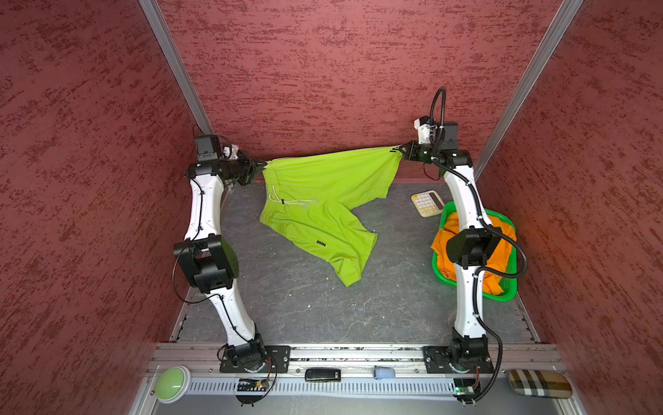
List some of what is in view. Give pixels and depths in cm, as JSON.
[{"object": "cream desk calculator", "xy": [428, 203], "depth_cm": 113.9}]
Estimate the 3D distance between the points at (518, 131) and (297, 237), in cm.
96.2
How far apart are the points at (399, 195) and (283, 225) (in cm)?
56.3
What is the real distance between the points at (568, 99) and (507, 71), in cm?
22.7
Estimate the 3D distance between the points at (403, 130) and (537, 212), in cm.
57.1
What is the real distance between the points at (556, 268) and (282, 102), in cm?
108.9
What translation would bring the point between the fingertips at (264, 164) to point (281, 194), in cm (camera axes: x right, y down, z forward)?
2.9, 9.9, 13.1
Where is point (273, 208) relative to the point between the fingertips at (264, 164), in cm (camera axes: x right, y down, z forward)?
-1.2, 15.4, 16.6
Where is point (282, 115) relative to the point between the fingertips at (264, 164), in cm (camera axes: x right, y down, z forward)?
3.5, -21.5, 13.1
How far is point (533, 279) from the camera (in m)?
0.88
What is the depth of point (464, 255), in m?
0.64
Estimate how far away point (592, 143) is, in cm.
68.6
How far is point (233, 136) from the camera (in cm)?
108.5
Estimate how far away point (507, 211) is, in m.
1.01
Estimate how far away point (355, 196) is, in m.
1.05
